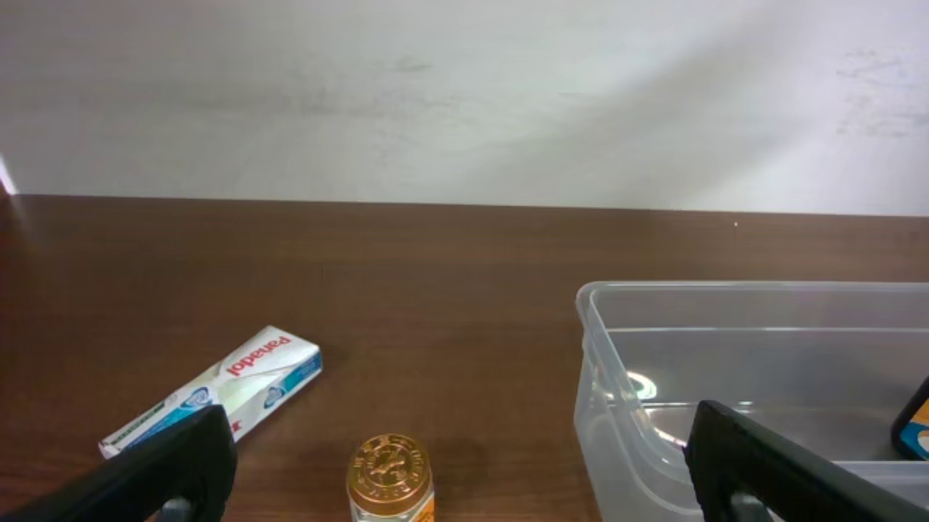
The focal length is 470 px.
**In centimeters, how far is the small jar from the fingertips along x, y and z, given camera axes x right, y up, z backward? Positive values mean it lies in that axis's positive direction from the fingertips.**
(-3.3, -7.2, -11.9)

